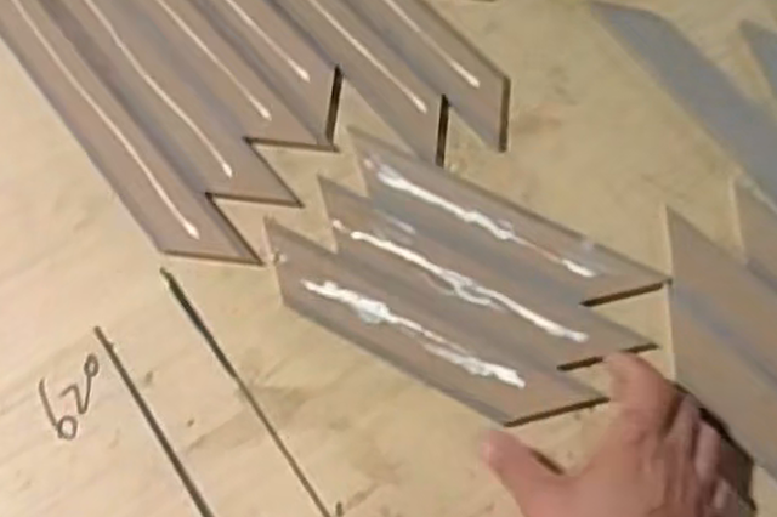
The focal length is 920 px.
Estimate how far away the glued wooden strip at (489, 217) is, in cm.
58.8
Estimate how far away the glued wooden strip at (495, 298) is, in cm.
56.1
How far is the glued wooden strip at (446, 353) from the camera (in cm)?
54.4
